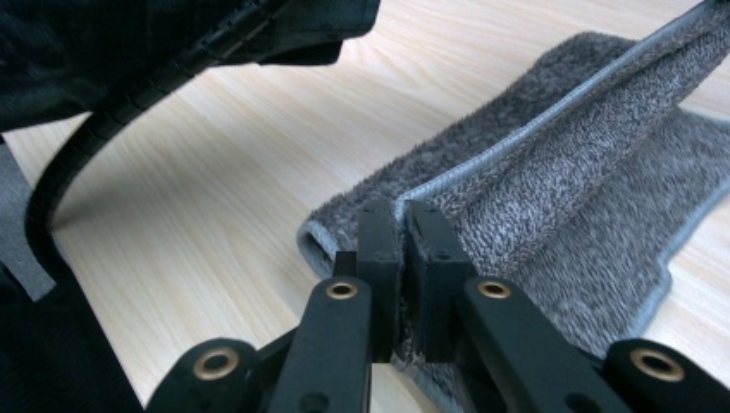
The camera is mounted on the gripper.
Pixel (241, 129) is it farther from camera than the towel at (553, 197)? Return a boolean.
true

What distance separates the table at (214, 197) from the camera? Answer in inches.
approx. 8.3in

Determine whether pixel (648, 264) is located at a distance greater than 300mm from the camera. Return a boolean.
false

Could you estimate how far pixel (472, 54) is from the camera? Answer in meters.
approx. 0.310m

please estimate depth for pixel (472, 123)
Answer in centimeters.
approx. 23.3cm

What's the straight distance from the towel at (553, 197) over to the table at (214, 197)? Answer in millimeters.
approx. 174mm

